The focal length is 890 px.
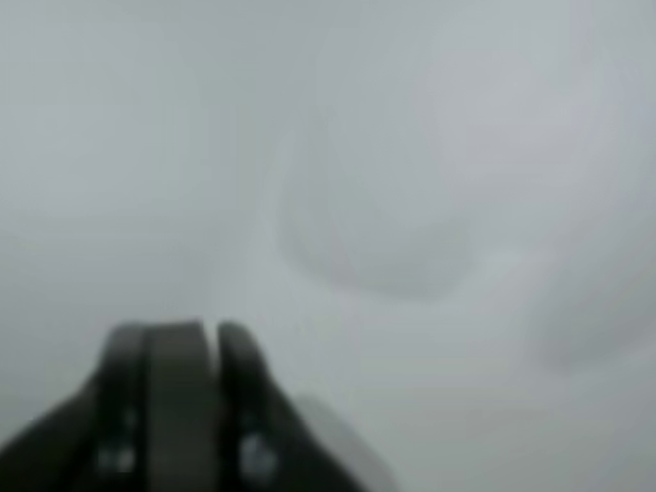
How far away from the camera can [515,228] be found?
0.142 metres

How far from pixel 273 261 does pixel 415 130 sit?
2.9cm

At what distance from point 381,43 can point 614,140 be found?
0.121 feet

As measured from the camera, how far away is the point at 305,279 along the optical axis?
141 millimetres

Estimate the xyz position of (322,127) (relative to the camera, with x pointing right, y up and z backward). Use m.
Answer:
(-0.002, 0.018, -0.143)

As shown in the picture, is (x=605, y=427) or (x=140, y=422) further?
(x=605, y=427)

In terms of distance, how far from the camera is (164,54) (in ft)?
0.475

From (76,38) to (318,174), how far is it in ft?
0.147

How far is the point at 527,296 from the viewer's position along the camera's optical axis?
0.141 metres

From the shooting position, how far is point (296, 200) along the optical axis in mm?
142

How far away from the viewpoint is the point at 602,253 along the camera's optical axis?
0.141 meters

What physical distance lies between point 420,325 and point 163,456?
0.061m

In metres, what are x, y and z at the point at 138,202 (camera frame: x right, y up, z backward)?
(-0.031, 0.007, -0.143)

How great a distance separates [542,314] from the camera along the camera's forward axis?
0.461 ft

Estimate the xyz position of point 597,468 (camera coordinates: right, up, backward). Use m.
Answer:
(0.040, -0.034, -0.138)

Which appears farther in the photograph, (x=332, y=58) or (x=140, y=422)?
(x=332, y=58)

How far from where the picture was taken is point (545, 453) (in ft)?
0.454

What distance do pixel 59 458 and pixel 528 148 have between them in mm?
88

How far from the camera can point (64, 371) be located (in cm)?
14.1

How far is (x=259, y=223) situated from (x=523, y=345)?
0.044m
